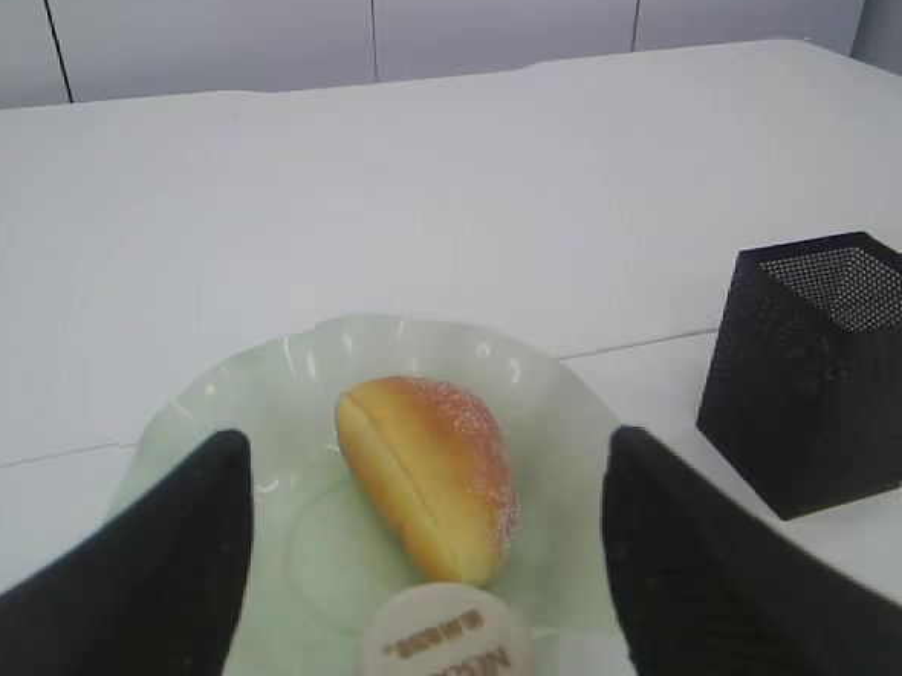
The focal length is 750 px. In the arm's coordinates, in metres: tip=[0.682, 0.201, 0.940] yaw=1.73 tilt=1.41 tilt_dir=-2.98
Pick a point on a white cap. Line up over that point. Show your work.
White cap: pixel (434, 629)
Going straight down, the gripper lands at: (423, 606)
Gap right in the image ~ 0.001 m
Gap up in the image ~ -0.004 m
Image right, in the arm's axes = (cos(yaw), sin(yaw)) = (cos(1.73), sin(1.73)) = (-0.159, 0.987)
Image up, in the arm's axes = (-sin(yaw), cos(yaw)) = (-0.987, -0.159)
Move = gap right * image right + gap up * image up = 0.001 * (-0.159, 0.987) + (-0.004) * (-0.987, -0.159) = (0.004, 0.002) m
New position = tip + move = (0.682, 0.201) + (0.004, 0.002) = (0.686, 0.203) m
Length of the move = sqrt(0.004**2 + 0.002**2) = 0.004 m
Lined up before the move (within 0.02 m)? 0.004 < 0.02, so yes
